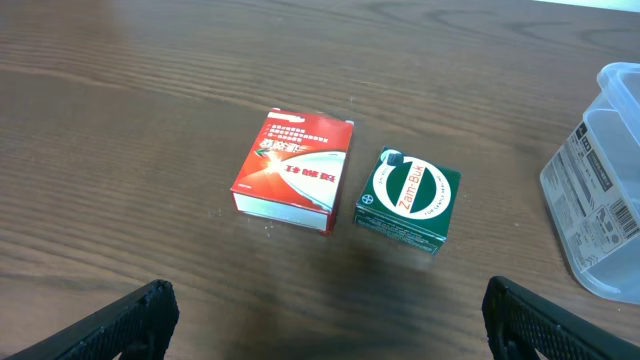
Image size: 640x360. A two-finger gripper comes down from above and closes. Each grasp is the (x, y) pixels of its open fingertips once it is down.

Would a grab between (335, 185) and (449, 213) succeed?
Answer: No

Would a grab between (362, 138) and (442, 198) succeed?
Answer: No

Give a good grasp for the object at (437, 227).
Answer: [[353, 184], [458, 225]]

